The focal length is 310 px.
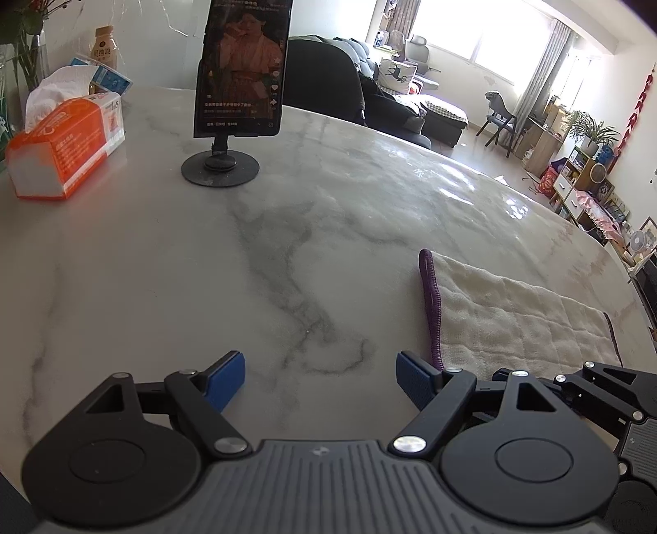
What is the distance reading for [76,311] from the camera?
155mm

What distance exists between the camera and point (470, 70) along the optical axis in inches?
133.18

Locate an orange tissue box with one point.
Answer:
(66,148)

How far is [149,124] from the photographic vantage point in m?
0.346

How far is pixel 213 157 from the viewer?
0.291 metres

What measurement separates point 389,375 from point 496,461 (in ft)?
0.437

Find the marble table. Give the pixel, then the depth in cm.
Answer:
(288, 254), 22.9 cm

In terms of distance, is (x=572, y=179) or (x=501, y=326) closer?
(x=501, y=326)

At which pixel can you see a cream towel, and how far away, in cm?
(513, 320), 22.5 cm

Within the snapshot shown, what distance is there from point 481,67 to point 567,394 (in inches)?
202.93

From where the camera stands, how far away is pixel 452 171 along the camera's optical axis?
42.5 centimetres

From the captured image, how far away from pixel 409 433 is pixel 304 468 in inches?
1.05

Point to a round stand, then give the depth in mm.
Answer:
(220,170), 283 mm

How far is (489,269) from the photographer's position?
0.906ft

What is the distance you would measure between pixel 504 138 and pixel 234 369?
4931 mm

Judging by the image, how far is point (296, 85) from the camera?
0.919 m

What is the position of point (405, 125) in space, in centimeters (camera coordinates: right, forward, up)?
(34.6, 108.6, 63.8)

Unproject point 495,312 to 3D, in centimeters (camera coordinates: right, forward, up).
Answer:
(14.7, 22.5, -2.5)

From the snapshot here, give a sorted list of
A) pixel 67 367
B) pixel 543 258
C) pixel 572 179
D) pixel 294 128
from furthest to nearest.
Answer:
pixel 572 179 → pixel 294 128 → pixel 543 258 → pixel 67 367

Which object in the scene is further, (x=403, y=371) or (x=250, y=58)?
(x=250, y=58)

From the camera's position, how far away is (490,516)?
0.114 ft
